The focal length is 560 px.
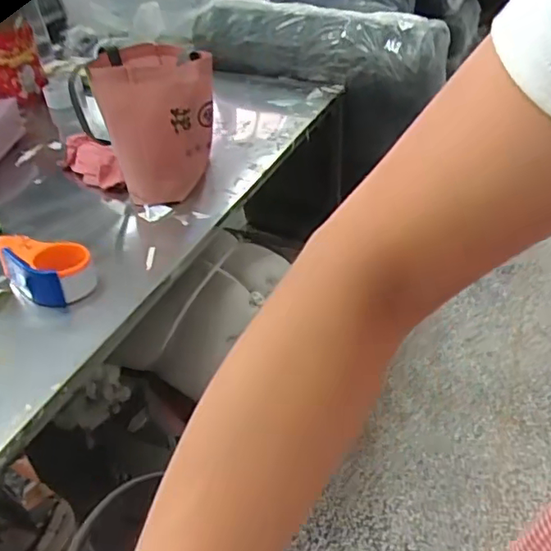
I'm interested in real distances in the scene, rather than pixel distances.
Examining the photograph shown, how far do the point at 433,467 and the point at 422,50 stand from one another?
0.977 meters

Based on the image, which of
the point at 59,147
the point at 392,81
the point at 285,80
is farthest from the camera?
the point at 285,80

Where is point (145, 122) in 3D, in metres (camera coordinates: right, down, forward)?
(-0.218, -0.257, 0.941)

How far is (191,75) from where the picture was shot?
3.073 feet

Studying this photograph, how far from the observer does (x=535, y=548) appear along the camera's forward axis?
1.863ft

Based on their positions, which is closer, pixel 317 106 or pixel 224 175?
pixel 224 175

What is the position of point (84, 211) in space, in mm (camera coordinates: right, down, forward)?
(-419, -139, 1228)

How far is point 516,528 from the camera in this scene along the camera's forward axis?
1200mm

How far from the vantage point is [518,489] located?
4.128 feet

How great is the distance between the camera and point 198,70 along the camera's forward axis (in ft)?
3.073

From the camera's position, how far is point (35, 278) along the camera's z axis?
778 millimetres

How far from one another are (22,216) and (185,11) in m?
1.139

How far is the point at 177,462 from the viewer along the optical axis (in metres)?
0.215

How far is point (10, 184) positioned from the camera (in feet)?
3.854

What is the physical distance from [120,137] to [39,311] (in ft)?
1.090

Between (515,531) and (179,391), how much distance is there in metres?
0.803

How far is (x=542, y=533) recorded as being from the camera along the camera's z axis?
1.817 ft

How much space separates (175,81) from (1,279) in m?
0.420

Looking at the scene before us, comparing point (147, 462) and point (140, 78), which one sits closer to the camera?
point (140, 78)

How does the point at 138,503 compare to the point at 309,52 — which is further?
the point at 309,52

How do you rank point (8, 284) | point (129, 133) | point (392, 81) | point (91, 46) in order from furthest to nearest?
point (91, 46), point (392, 81), point (129, 133), point (8, 284)

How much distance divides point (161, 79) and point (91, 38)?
1.199 m

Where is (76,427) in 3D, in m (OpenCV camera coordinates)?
(-0.357, 0.273, 1.006)
